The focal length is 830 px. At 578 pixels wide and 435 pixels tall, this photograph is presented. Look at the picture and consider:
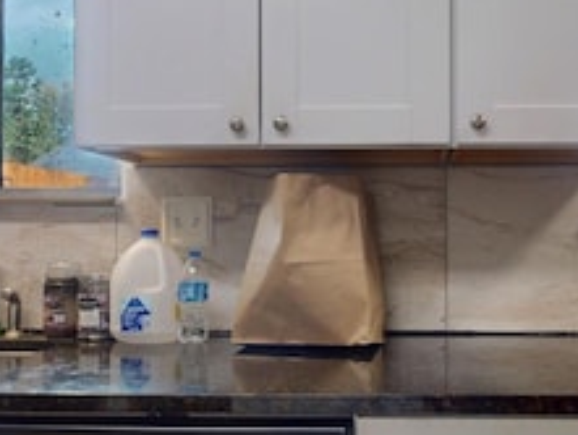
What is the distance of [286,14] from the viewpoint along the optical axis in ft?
5.10

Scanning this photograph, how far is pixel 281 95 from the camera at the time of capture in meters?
1.56

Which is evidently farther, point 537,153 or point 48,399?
point 537,153

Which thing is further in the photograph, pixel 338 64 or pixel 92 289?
pixel 92 289

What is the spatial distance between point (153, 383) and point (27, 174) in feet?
3.09

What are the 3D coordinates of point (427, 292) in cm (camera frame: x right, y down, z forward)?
(32, 17, 184)

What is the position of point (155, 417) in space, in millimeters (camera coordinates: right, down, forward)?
(-191, 294, 1248)

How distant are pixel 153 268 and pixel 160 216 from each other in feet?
0.56

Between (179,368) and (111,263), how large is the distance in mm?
555

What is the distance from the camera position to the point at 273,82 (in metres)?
1.56

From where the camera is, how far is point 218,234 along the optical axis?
1930 mm

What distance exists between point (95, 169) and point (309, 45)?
29.4 inches

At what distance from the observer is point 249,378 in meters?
1.35

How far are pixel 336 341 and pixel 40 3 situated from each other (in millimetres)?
1134

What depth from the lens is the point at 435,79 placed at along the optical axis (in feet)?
4.95

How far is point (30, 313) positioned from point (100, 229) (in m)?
0.25

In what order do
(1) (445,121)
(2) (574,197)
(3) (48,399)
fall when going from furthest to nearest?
(2) (574,197) → (1) (445,121) → (3) (48,399)

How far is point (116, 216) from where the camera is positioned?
1974 mm

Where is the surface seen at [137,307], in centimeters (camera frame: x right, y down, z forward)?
(-31, 19, 180)

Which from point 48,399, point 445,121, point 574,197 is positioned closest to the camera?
point 48,399

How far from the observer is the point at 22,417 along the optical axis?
1.29 metres

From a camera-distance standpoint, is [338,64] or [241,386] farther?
[338,64]

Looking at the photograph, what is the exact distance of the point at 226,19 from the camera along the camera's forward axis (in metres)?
1.58
